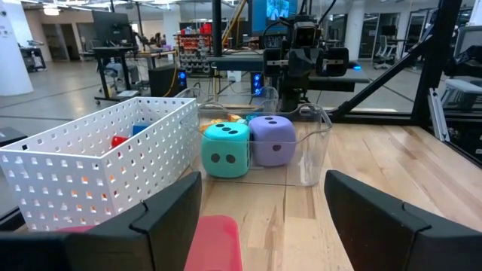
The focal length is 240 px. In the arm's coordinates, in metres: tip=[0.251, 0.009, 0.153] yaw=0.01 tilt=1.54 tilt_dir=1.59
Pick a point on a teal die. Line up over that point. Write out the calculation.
Teal die: pixel (224, 142)
Spot straight below the gripper: below the image
Gap right in the image ≈ -0.045 m
Gap up in the image ≈ 0.284 m
Image right, in the arm's axes = (cos(yaw), sin(yaw)) = (cos(0.01), sin(0.01)) = (1.000, 0.010)
Image up, in the arm's axes = (-sin(yaw), cos(yaw)) = (-0.010, 1.000)
Move = gap right * image right + gap up * image up = -0.045 * (1.000, 0.010) + 0.284 * (-0.010, 1.000) = (-0.048, 0.284) m
Goal = tip + move = (0.251, 0.009) + (-0.048, 0.284) = (0.203, 0.293) m
Length of the move = sqrt((-0.048)^2 + 0.284^2) = 0.288 m
Lined up before moving (within 0.02 m)? 0.288 >= 0.02, so no
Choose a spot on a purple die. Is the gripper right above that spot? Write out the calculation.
Purple die: pixel (272, 128)
Spot straight below the gripper: below the image
Gap right in the image ≈ 0.039 m
Gap up in the image ≈ 0.333 m
Image right, in the arm's axes = (cos(yaw), sin(yaw)) = (cos(0.01), sin(0.01)) = (1.000, 0.010)
Image up, in the arm's axes = (-sin(yaw), cos(yaw)) = (-0.010, 1.000)
Move = gap right * image right + gap up * image up = 0.039 * (1.000, 0.010) + 0.333 * (-0.010, 1.000) = (0.036, 0.333) m
Goal = tip + move = (0.251, 0.009) + (0.036, 0.333) = (0.287, 0.342) m
Length of the move = sqrt(0.036^2 + 0.333^2) = 0.335 m
Lined up (within 0.02 m)? 0.335 >= 0.02, so no
